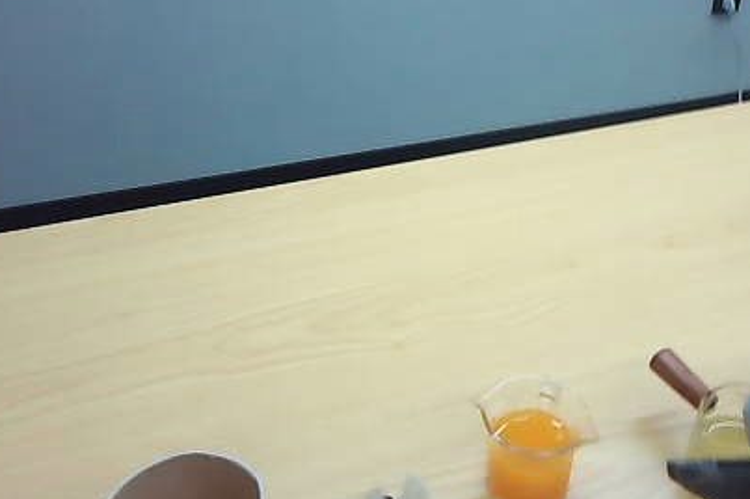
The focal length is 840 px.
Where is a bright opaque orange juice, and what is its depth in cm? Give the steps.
Location: (531, 445)
Edge pixels: (491, 454), (569, 469)
Size in the image = sqrt((569 - 491)**2 + (469 - 454)**2) = 79 px
True size ~ 4.5 cm
Depth = focal length * true size / size in the image = 840 * 4.5 / 79 = 47.8 cm
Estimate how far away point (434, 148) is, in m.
2.293
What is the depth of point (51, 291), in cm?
64.2
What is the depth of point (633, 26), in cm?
230.5
